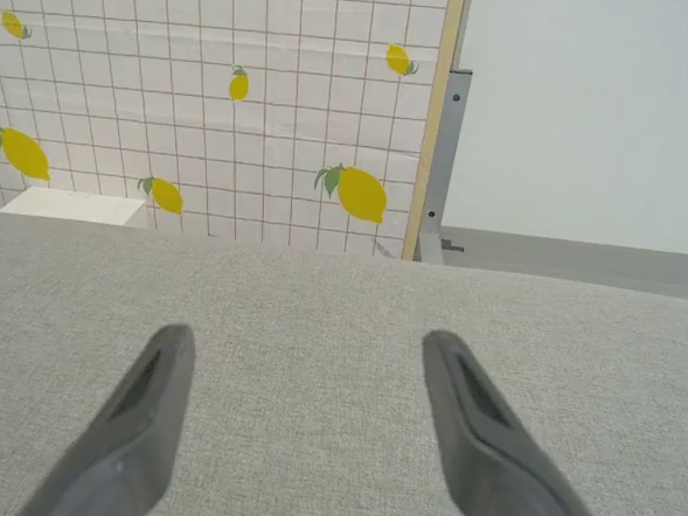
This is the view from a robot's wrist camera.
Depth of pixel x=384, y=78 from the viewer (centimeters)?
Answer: 84.6
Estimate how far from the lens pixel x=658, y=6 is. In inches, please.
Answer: 36.4
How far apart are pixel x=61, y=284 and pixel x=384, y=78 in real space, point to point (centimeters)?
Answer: 60.6
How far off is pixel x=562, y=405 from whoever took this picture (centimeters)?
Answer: 32.2
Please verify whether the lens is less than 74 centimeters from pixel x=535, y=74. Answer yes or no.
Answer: no
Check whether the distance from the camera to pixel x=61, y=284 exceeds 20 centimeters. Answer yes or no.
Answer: yes
